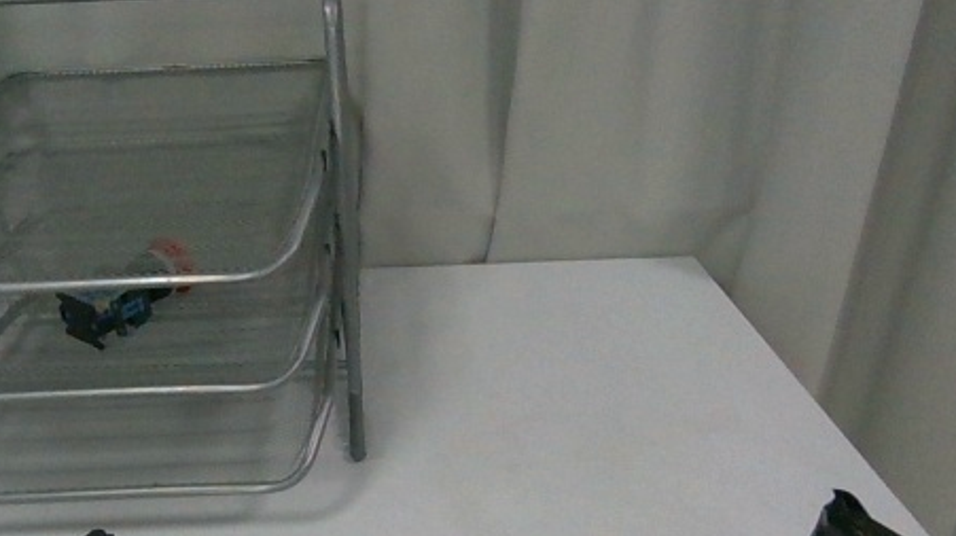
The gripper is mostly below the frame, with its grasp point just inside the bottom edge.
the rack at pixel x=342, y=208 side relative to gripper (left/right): left
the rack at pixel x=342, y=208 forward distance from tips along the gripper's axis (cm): 41.8
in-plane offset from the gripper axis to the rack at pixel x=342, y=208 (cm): left by 2.1, down by 11.9
